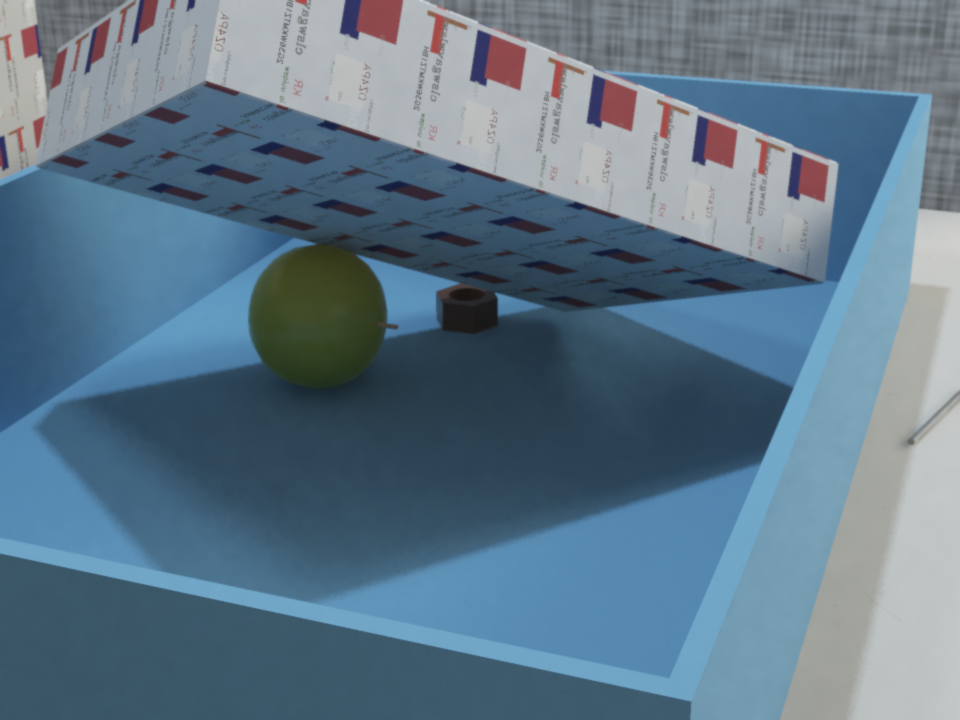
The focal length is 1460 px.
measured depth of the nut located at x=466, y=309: 81.4 centimeters
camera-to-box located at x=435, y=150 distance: 55.8 centimeters
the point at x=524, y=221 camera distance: 63.7 centimeters
